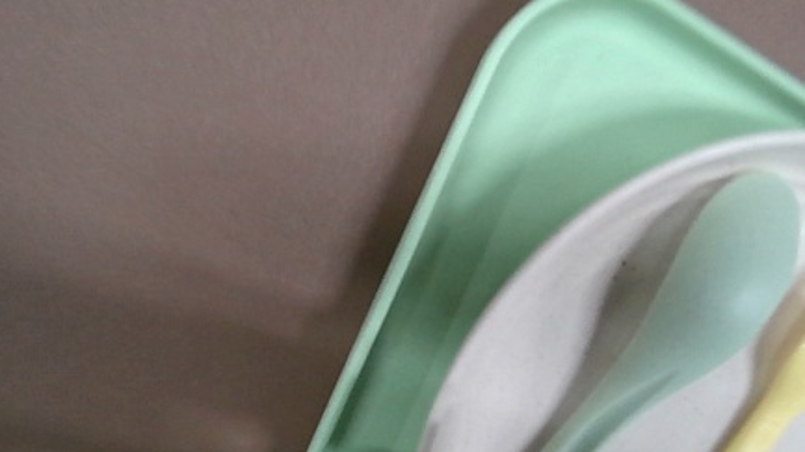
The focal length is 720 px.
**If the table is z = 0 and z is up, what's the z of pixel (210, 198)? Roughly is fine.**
0 cm.

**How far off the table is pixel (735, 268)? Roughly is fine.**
3 cm.

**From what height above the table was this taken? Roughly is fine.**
18 cm.

